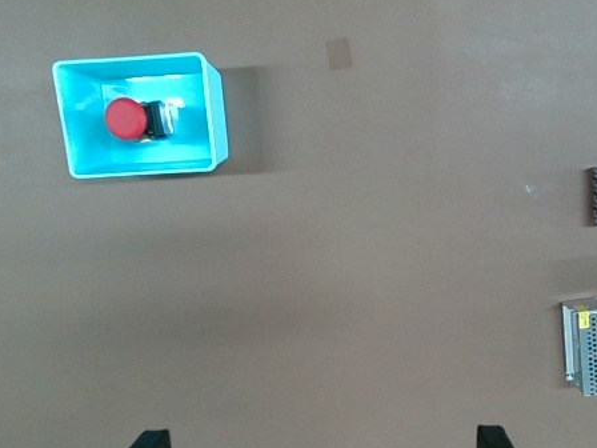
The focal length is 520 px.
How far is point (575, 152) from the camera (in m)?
0.544
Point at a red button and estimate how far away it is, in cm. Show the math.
Position in the image: (125, 119)
Endpoints: (110, 103), (141, 133)
Size in the image = sqrt((141 - 110)^2 + (133 - 103)^2) = 43 px
True size ≈ 3.8 cm
Depth = focal length * true size / size in the image = 520 * 3.8 / 43 = 46.0 cm
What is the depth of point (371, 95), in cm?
53.8
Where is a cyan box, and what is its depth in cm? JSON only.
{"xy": [183, 79], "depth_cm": 53.6}
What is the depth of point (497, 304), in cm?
58.0
